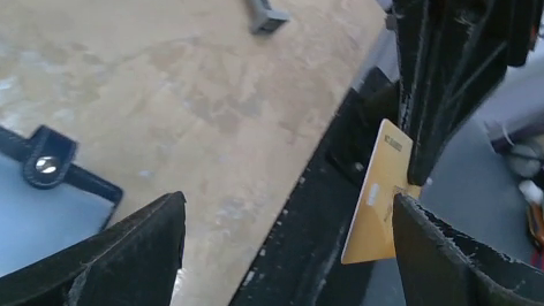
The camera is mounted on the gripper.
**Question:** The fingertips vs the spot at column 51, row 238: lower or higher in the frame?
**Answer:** higher

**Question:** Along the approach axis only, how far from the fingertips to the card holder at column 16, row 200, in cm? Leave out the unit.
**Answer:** 4.9

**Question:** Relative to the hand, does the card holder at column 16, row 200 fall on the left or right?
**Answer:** left

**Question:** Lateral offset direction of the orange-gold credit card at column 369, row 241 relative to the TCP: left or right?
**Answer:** right

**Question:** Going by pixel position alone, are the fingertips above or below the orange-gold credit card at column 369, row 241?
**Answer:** above

